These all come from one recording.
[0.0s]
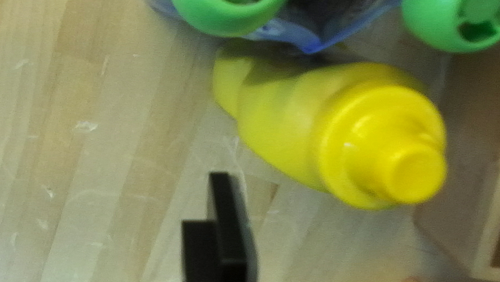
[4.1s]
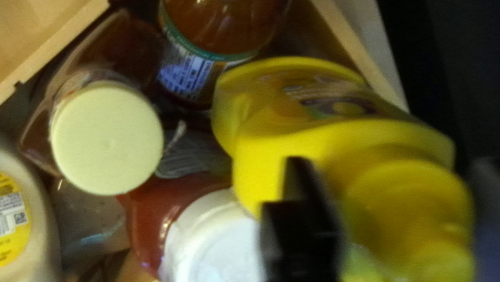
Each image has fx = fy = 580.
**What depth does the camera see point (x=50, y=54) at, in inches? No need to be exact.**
Maybe 10 inches.

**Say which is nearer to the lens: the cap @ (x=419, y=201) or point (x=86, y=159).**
Going with the cap @ (x=419, y=201).

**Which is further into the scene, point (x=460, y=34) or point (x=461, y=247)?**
Point (x=460, y=34).

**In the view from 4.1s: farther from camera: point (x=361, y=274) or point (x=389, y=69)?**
Point (x=389, y=69) is farther.

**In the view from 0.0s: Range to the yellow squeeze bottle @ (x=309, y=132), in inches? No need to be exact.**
7 inches.

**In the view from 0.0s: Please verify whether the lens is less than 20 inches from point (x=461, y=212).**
Yes

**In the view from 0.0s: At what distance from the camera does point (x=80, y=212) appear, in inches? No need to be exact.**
Its depth is about 12 inches.

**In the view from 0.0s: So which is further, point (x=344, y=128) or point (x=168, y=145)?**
It would be point (x=168, y=145).

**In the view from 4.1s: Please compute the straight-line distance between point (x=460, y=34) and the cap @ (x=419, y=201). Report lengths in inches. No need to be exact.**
The distance is about 21 inches.

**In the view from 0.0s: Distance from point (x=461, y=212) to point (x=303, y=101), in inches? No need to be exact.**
approx 6 inches

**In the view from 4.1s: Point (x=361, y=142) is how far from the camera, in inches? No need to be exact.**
Looks like 6 inches.

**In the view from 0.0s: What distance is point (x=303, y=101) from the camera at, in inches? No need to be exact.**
Looks like 8 inches.

